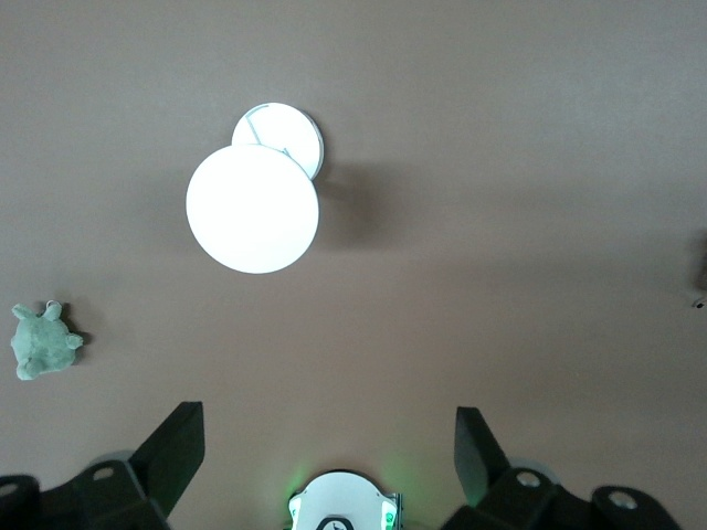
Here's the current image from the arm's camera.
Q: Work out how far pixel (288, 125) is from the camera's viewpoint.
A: 21.5 inches.
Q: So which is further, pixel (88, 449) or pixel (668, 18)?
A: Pixel (88, 449).
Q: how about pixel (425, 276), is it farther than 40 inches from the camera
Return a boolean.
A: False
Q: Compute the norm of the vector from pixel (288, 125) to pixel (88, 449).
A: 26.6 inches.
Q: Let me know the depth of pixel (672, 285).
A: 24.1 inches.
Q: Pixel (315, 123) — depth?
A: 22.7 inches.
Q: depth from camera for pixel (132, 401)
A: 28.5 inches.
